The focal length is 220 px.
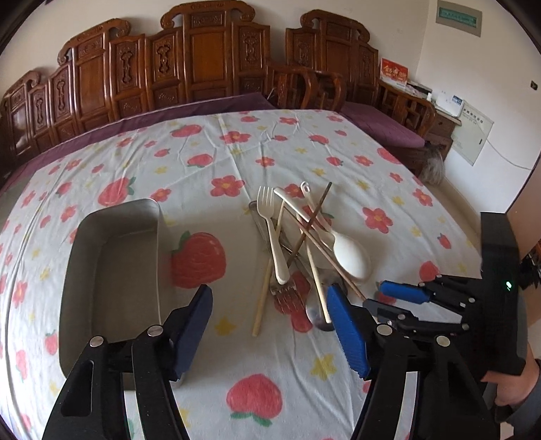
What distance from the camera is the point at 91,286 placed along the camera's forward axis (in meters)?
0.190

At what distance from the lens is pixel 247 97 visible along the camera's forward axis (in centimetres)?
103.7

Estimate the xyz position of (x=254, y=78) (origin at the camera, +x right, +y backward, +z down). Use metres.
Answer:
(-0.089, -1.052, -0.817)

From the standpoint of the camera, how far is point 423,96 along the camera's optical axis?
1.175 m

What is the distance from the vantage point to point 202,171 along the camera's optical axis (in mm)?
362

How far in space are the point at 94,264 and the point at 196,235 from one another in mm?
152

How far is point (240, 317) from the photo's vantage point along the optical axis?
20.1 centimetres

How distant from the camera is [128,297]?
0.197 m

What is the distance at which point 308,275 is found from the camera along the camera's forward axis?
0.788 feet

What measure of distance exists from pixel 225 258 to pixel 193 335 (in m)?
0.166

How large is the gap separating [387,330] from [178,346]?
8.2 centimetres

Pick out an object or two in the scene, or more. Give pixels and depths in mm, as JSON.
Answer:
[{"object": "metal tray", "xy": [112, 268], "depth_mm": 217}]

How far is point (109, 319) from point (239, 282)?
16.3 cm

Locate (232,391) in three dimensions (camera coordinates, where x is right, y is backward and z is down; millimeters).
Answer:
(-34, -148, 154)

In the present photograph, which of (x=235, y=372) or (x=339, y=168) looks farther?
(x=339, y=168)

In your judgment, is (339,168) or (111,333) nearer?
(111,333)

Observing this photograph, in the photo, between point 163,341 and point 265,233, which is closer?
point 163,341

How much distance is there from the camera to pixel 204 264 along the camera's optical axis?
9.45 inches
